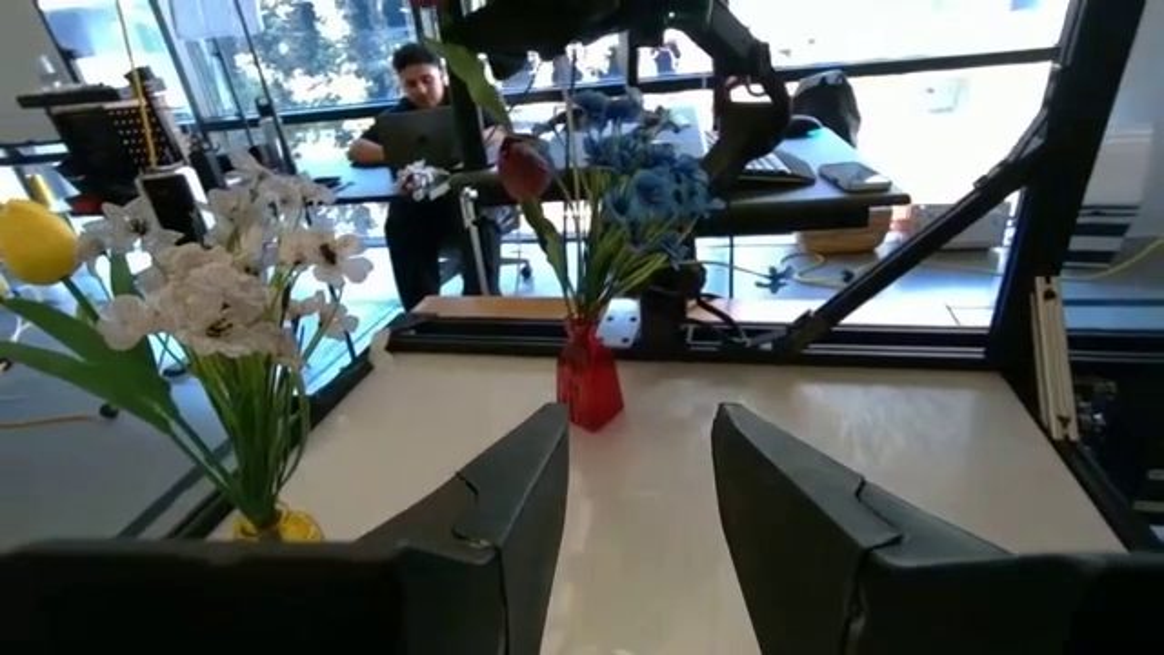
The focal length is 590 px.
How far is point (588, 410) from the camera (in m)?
0.580
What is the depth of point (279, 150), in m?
2.342
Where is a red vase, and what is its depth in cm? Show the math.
Position in the image: (588, 384)
Endpoints: (590, 322), (590, 430)
Size in the image = 430 - 322 = 108 px
Actual size ≈ 10.9 cm
Depth = focal length * actual size / size in the image = 590 * 10.9 / 108 = 59.5 cm
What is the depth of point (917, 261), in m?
0.572
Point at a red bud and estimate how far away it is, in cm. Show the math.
Position in the image: (522, 164)
Endpoints: (525, 137), (525, 201)
Size in the image = 201 - 137 = 64 px
Actual size ≈ 4.3 cm
Depth = focal length * actual size / size in the image = 590 * 4.3 / 64 = 39.6 cm
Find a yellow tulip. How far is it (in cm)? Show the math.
Position in the image: (39, 237)
Endpoints: (39, 204), (39, 284)
Size in the image = 284 - 204 = 80 px
Actual size ≈ 4.5 cm
Depth = focal length * actual size / size in the image = 590 * 4.5 / 80 = 33.2 cm
